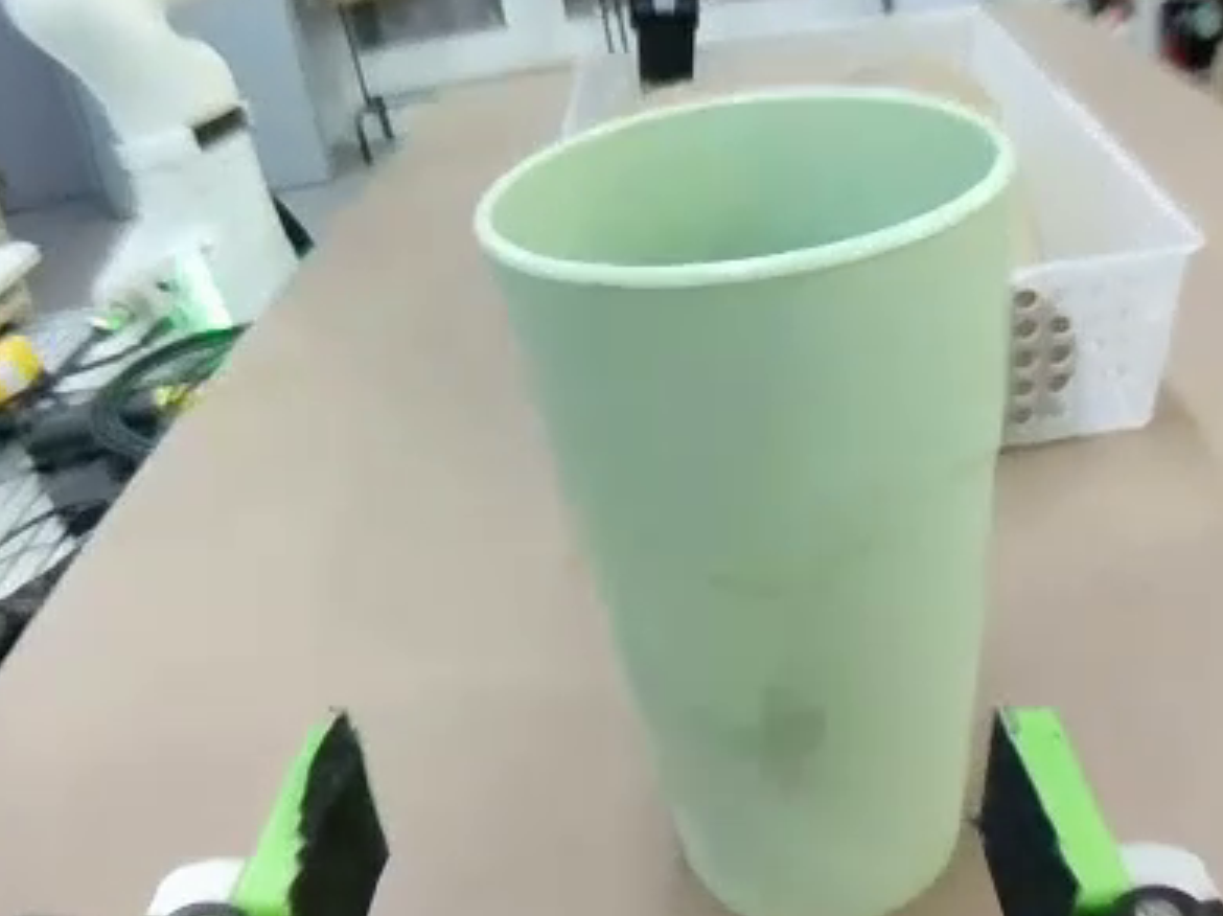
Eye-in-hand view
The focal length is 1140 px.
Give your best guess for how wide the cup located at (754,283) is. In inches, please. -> roughly 2.7 in
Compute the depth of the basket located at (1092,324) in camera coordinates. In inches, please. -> The depth is 13.3 in.
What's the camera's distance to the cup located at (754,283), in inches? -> Roughly 5.5 in from the viewpoint.
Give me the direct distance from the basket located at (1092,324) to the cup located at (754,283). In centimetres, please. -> About 23.2 cm, straight-line.
